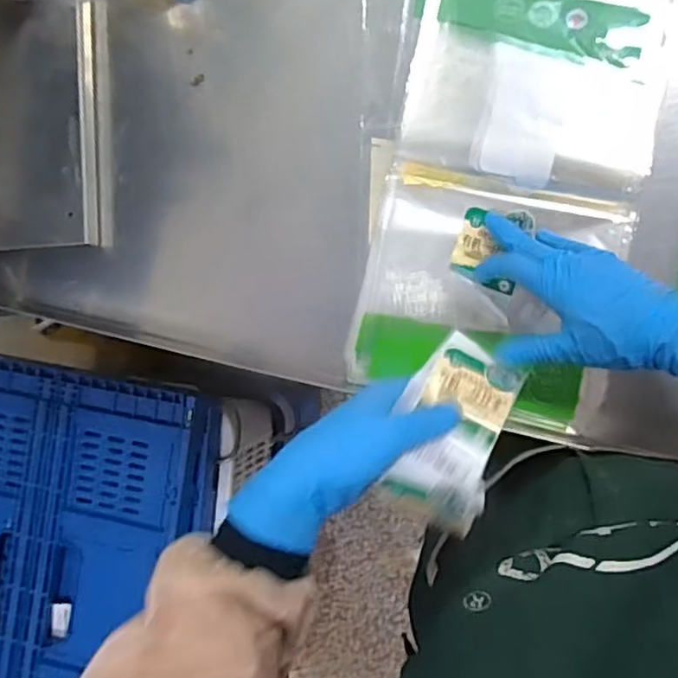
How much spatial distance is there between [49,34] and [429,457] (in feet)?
1.751

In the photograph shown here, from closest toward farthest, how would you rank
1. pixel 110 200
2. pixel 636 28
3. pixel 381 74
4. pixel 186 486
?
1. pixel 636 28
2. pixel 381 74
3. pixel 110 200
4. pixel 186 486

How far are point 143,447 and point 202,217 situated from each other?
378 millimetres

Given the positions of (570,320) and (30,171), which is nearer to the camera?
(570,320)

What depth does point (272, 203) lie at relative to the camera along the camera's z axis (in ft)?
3.463

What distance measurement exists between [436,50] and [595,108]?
14.6 centimetres

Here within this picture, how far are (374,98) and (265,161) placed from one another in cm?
50.6

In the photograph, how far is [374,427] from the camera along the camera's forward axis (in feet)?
1.405

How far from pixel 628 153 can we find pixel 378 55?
0.238 metres

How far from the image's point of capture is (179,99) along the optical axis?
0.929 m

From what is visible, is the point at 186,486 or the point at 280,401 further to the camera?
the point at 280,401

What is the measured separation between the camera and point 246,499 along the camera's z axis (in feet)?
1.304

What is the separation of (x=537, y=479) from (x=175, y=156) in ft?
2.443

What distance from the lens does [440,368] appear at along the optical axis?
18.01 inches

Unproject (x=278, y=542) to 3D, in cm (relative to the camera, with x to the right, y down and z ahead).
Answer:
(-3.6, 12.3, 39.4)

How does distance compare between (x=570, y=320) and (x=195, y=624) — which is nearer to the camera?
(x=195, y=624)

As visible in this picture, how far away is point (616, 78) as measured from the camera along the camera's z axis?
486 mm

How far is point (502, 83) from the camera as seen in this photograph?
1.680 feet

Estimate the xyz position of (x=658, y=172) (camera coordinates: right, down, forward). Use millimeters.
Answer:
(269, -140, 498)

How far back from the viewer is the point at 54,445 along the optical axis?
881mm

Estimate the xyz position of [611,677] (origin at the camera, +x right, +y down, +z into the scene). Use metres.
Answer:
(0.114, 0.140, 0.259)

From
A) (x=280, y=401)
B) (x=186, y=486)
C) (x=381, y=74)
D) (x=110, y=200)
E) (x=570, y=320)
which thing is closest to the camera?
(x=570, y=320)

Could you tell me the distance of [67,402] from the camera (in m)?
0.873
